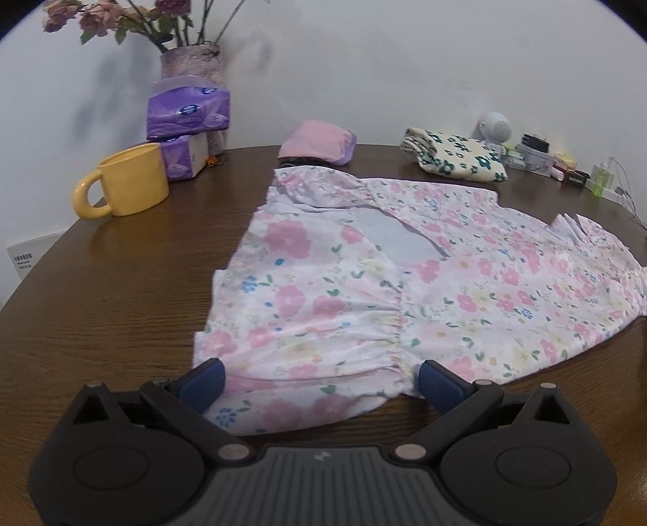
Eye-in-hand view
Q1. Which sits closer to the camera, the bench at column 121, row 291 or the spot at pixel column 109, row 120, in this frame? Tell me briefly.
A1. The bench at column 121, row 291 is closer to the camera.

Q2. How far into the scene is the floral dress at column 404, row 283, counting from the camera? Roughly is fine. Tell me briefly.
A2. About 19 cm.

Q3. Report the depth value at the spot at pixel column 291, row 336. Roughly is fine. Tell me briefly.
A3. Its depth is about 16 cm.

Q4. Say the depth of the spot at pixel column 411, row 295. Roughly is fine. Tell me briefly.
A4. About 19 cm.

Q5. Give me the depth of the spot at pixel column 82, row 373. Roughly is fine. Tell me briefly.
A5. Estimated at 14 cm.

